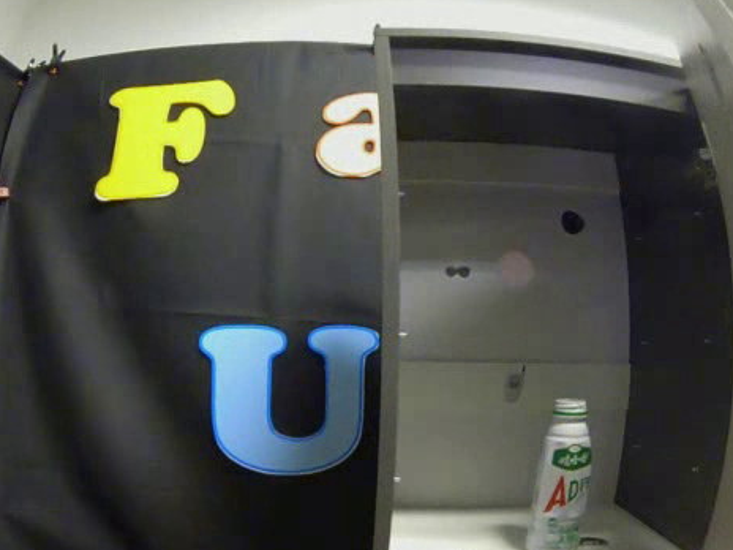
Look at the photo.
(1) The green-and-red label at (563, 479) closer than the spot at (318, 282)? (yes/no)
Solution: yes
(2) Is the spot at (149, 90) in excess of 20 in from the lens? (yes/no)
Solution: yes
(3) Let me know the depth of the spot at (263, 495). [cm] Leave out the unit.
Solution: 84.4
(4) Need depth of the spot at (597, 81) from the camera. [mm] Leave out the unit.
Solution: 487
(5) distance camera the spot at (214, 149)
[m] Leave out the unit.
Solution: 0.989
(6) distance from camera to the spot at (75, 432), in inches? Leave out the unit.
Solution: 32.5
